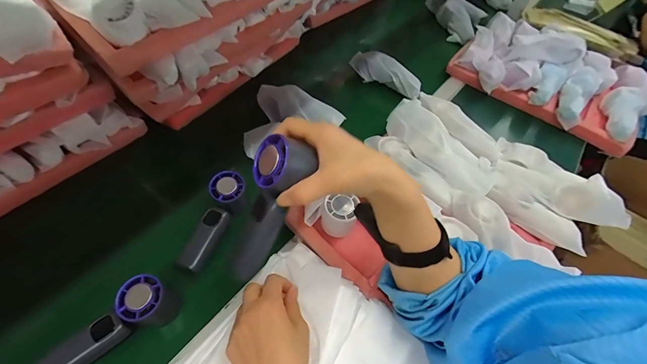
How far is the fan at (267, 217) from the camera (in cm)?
32.2
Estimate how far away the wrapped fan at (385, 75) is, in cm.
72.6
